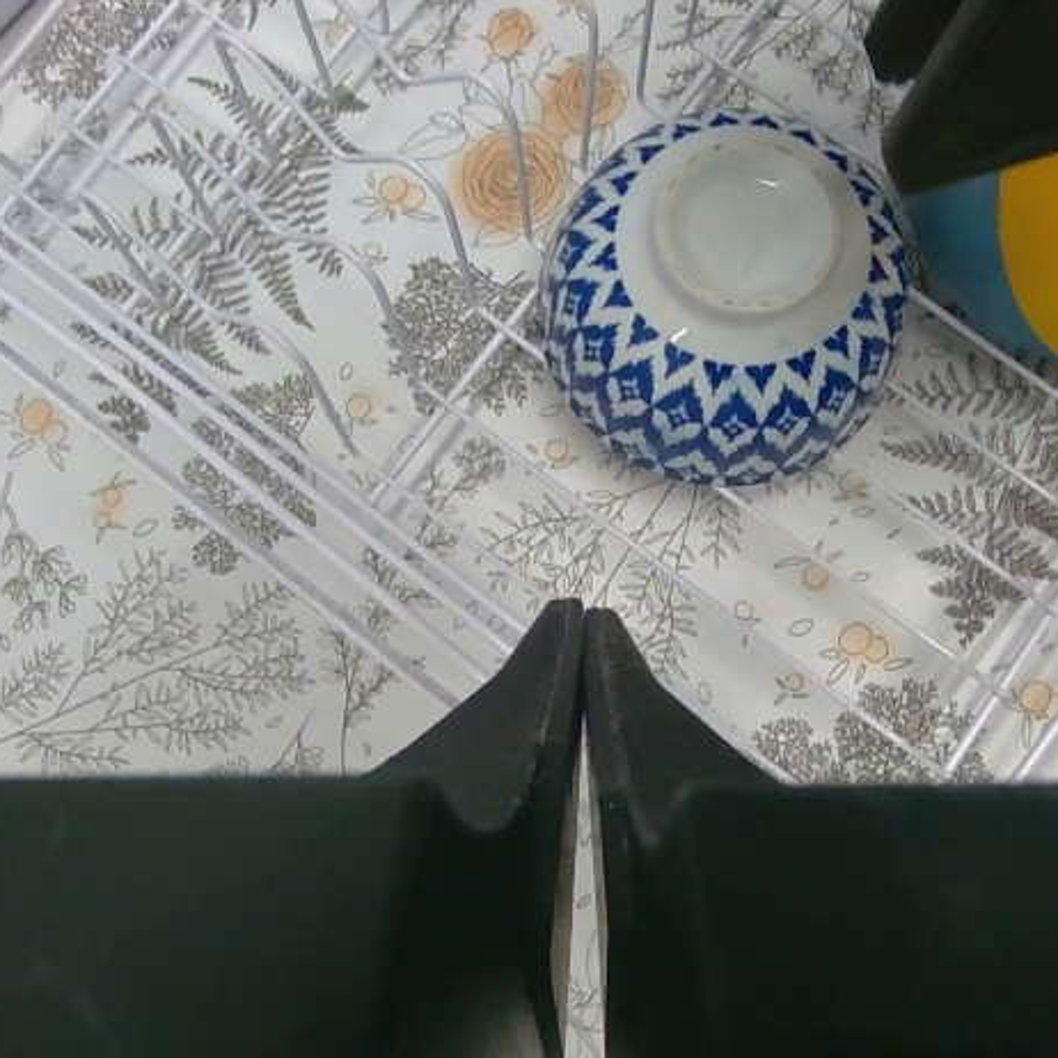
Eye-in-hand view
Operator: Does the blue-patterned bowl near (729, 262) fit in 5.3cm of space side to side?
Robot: No
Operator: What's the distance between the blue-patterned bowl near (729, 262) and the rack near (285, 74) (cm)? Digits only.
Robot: 20.5
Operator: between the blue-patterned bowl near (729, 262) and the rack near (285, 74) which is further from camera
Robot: rack
